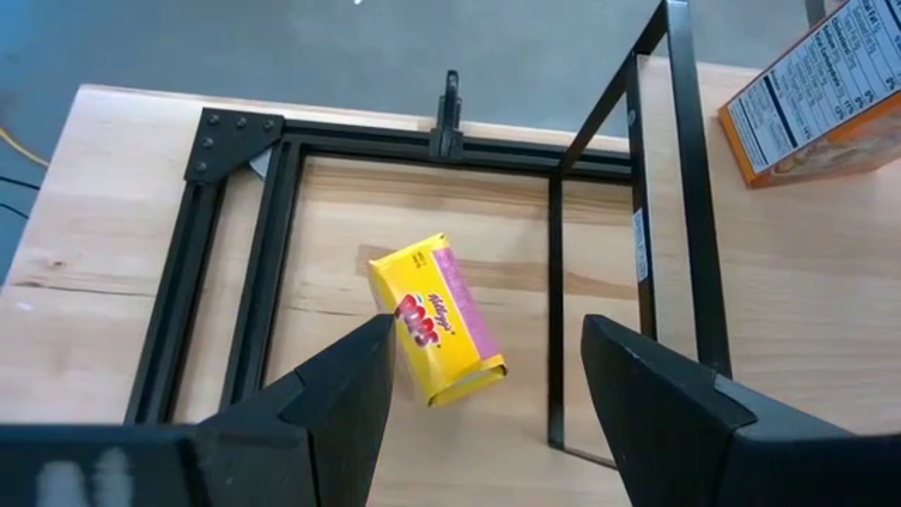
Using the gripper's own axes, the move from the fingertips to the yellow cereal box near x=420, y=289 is 2.6 cm left, 3.1 cm down and 9.8 cm forward.
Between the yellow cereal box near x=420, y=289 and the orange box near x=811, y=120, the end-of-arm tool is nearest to the yellow cereal box.
